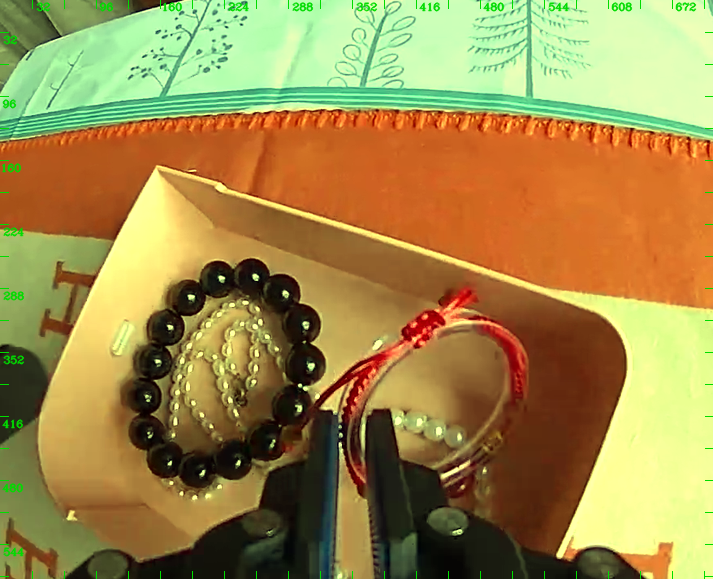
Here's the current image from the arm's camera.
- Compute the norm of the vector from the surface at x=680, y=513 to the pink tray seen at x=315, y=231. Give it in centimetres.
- About 16.1 cm apart.
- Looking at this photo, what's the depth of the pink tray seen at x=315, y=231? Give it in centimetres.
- Maybe 16.1 cm.
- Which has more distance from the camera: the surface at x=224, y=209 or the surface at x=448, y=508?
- I think the surface at x=224, y=209.
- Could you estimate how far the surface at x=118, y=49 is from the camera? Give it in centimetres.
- Depth: 30.5 cm.
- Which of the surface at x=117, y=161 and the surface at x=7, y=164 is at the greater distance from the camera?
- My answer is the surface at x=7, y=164.
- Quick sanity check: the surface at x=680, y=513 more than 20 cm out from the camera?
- No.
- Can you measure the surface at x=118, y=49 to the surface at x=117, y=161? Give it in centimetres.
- roughly 12.1 cm
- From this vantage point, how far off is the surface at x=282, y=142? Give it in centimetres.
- About 22.4 cm.
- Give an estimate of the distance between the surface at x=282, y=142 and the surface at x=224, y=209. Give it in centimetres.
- Somewhere around 5.9 cm.
